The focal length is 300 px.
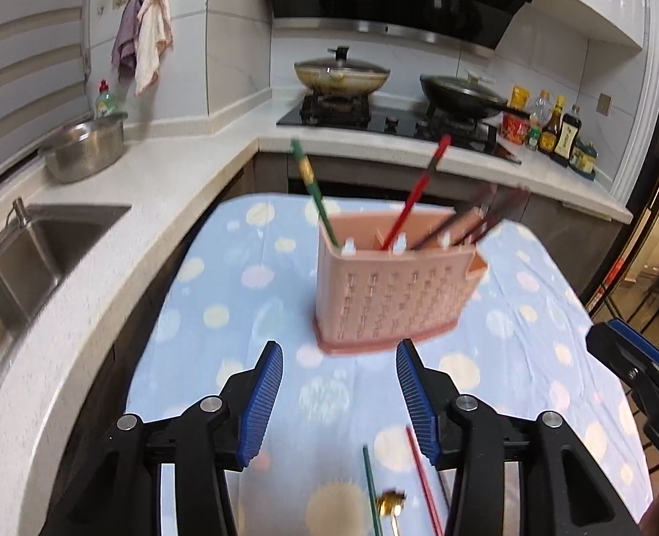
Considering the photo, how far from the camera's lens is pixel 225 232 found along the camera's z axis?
0.478 metres

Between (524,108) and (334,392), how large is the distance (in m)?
1.410

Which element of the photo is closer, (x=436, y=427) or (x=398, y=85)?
(x=436, y=427)

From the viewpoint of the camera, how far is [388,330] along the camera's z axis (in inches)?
12.27

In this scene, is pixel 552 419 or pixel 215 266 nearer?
pixel 552 419

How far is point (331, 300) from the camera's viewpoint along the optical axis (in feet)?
0.891

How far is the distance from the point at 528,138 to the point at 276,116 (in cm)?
99.9

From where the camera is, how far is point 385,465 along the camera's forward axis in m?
0.233

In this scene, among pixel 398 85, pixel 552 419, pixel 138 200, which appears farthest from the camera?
pixel 398 85

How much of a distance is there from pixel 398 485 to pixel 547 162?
3.813 feet

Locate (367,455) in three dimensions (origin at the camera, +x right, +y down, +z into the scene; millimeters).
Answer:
(35, 176, 240)

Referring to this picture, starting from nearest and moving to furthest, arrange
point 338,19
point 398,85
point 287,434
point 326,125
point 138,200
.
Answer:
point 287,434
point 138,200
point 326,125
point 338,19
point 398,85

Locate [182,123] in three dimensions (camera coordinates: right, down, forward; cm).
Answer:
(-40.8, -39.5, 68.6)

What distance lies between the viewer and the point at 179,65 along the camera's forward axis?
58.0cm

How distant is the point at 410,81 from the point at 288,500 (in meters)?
1.342

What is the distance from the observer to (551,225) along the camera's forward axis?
0.773m

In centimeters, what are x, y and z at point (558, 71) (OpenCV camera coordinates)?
(104.5, -90.6, 83.9)

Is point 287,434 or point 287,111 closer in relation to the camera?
point 287,434

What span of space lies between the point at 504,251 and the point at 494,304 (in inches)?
6.17

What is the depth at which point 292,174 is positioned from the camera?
2.578 ft

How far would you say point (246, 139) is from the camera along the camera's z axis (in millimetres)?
684

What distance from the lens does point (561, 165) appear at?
2.908 ft

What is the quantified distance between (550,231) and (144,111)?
1323 millimetres
